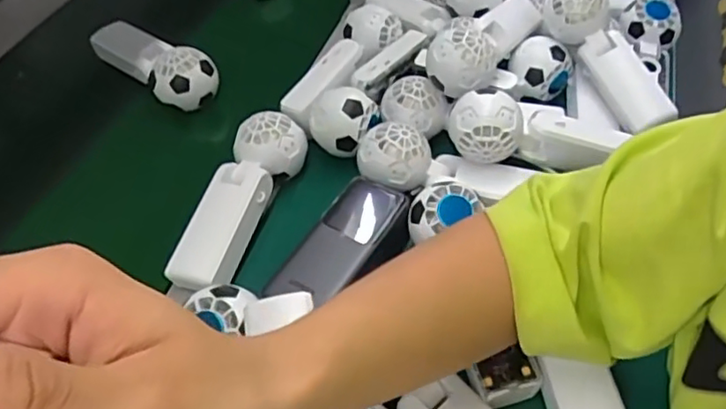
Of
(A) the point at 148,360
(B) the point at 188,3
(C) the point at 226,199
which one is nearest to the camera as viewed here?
(A) the point at 148,360

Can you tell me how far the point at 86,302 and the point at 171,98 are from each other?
1.585 ft

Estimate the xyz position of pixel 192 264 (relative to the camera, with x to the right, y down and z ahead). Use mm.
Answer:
(-128, 45, 478)

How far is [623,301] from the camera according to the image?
317 mm

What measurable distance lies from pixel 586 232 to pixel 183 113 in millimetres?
465

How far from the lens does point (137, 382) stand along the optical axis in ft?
0.521

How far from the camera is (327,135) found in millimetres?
539

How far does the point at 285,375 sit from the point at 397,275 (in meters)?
0.098

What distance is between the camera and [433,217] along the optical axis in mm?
459

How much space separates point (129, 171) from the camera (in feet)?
2.235

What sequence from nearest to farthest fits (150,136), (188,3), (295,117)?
(295,117), (150,136), (188,3)

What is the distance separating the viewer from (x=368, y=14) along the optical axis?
61.2 centimetres

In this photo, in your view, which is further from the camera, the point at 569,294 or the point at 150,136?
the point at 150,136

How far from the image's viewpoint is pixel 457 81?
1.693ft

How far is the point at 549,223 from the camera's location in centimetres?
34.1

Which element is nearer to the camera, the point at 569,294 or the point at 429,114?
the point at 569,294

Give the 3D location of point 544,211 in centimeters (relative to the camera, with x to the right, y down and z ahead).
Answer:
(10.9, 0.4, 34.9)

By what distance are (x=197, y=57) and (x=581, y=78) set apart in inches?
14.94

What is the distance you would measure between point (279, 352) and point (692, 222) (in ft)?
0.651

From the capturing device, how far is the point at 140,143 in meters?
0.675

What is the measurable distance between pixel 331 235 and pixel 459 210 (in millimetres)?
99

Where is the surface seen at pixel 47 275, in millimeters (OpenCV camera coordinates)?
(-81, 18, 168)

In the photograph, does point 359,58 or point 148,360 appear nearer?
point 148,360
